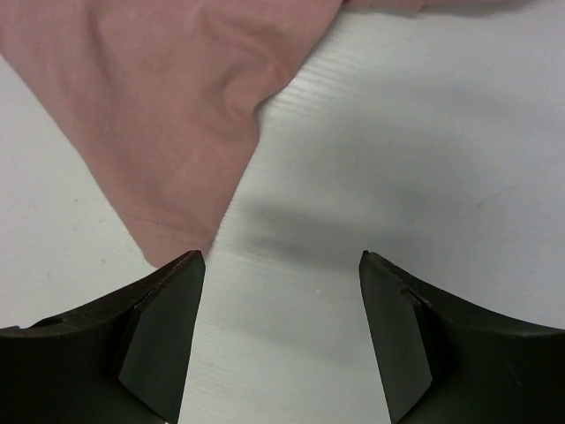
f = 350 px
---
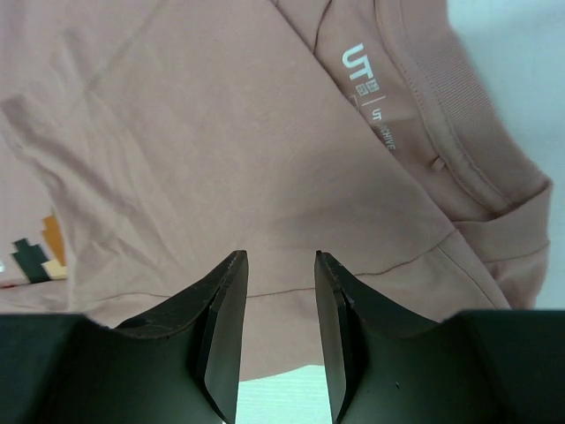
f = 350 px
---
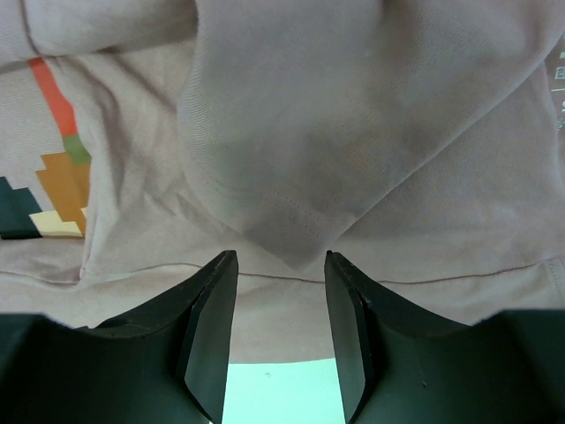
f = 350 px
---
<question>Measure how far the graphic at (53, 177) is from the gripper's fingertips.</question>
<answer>10.7 centimeters</answer>
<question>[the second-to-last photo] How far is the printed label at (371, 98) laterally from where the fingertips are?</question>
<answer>Right: 4.2 centimeters</answer>
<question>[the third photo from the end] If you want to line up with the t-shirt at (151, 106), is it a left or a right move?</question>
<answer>Left</answer>
